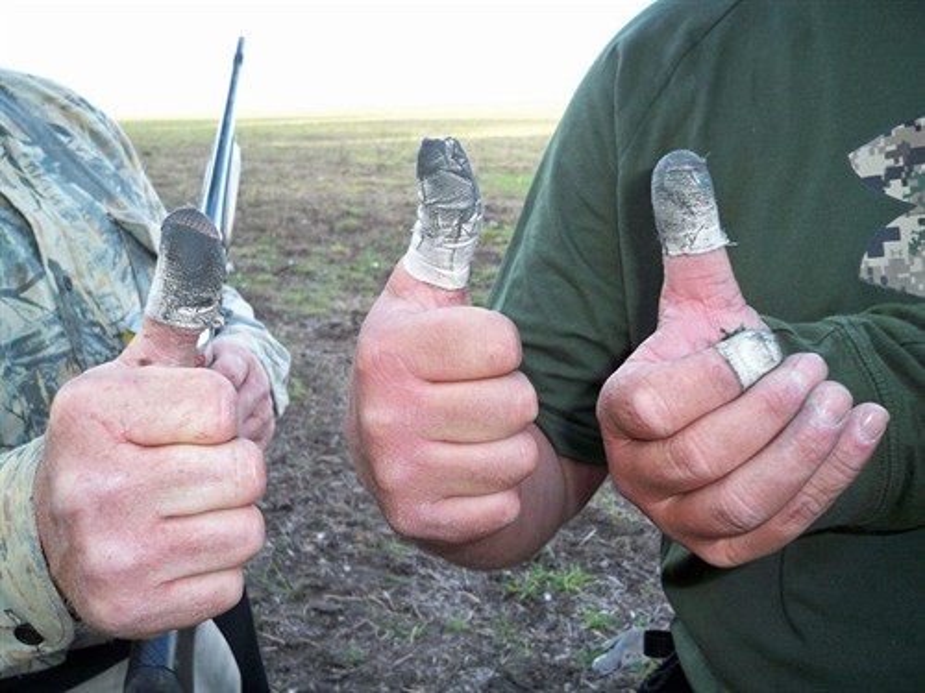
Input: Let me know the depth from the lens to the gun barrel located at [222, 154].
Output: ~149.1 cm
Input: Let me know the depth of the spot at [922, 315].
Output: ~104.0 cm
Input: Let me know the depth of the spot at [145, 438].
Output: ~92.3 cm
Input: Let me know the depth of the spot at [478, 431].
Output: ~94.9 cm
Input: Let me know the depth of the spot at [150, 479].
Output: ~92.6 cm
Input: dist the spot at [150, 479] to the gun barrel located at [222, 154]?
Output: ~63.1 cm
